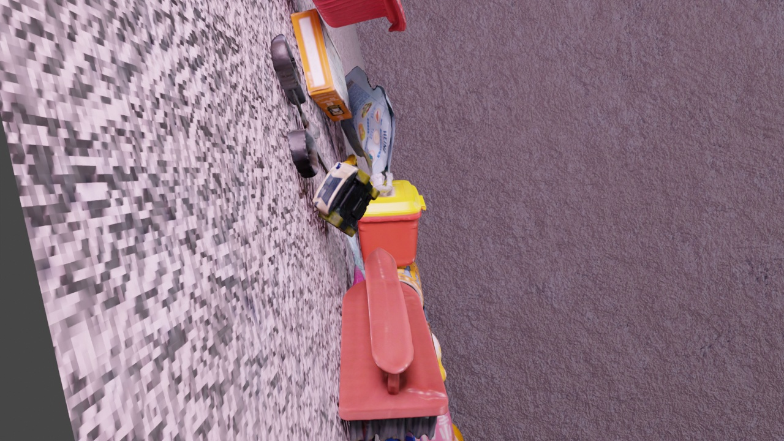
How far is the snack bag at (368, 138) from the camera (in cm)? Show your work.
Opposite edges: (356, 66), (388, 195)
Actual span parallel to the image plane ~ 15.3 cm
Span in pixels = sqrt((388 - 356)**2 + (195 - 66)**2) = 133 px
Focal length ~ 560 px
Distance = focal length * actual span / span in pixels = 560 * 15.3 / 133 = 64.4 cm
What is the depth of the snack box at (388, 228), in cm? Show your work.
Opposite edges: (398, 179), (398, 266)
Actual span parallel to the image plane ~ 9.8 cm
Span in pixels = 266 - 179 = 87 px
Distance = focal length * actual span / span in pixels = 560 * 9.8 / 87 = 63.1 cm
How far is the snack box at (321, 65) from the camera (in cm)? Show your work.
Opposite edges: (310, 9), (335, 121)
Actual span parallel to the image plane ~ 11.6 cm
Span in pixels = sqrt((335 - 310)**2 + (121 - 9)**2) = 115 px
Distance = focal length * actual span / span in pixels = 560 * 11.6 / 115 = 56.5 cm
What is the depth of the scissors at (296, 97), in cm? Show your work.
Opposite edges: (272, 38), (313, 177)
Actual span parallel to the image plane ~ 10.7 cm
Span in pixels = sqrt((313 - 272)**2 + (177 - 38)**2) = 145 px
Distance = focal length * actual span / span in pixels = 560 * 10.7 / 145 = 41.3 cm
